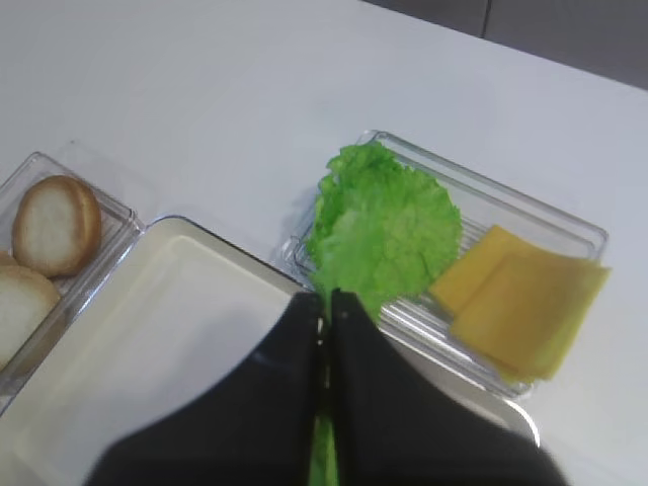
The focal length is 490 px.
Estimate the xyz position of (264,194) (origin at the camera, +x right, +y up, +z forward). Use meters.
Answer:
(-0.059, 0.031, 0.473)

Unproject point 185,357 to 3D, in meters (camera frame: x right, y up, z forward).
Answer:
(-0.120, -0.111, 0.422)

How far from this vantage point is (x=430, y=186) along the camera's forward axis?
41.0 centimetres

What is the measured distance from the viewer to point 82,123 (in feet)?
1.762

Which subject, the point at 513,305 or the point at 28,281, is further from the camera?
the point at 28,281

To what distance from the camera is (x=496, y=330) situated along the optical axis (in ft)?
1.145

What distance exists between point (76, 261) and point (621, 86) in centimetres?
51.8

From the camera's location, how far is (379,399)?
0.070 metres

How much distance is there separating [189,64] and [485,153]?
331 mm

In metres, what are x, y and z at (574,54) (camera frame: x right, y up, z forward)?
(0.384, 0.269, 0.773)

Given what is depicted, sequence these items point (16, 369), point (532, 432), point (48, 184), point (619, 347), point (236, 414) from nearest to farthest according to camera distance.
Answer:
point (236, 414)
point (532, 432)
point (619, 347)
point (16, 369)
point (48, 184)

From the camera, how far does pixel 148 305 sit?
446 mm

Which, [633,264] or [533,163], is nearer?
[633,264]

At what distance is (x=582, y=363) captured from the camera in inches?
14.94

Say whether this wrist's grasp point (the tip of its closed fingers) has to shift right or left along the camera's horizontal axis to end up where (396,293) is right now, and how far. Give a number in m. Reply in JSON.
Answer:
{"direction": "right", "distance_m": 0.055}

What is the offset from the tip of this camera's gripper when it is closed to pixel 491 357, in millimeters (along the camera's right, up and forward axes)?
(113, -64, 217)

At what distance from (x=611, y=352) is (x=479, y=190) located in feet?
0.533

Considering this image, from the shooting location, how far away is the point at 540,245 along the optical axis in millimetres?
415

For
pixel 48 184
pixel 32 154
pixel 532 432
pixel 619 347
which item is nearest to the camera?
pixel 532 432

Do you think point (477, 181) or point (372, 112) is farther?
point (372, 112)

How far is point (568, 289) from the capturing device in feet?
1.067

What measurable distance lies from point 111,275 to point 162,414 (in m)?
0.128

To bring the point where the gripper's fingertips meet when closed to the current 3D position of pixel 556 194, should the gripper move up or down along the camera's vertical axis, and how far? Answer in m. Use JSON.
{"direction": "up", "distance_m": 0.054}

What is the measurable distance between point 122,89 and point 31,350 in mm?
288

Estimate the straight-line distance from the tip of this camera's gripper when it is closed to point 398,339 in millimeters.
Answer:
272

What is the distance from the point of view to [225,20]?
567mm

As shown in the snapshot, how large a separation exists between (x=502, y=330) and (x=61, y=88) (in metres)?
0.525
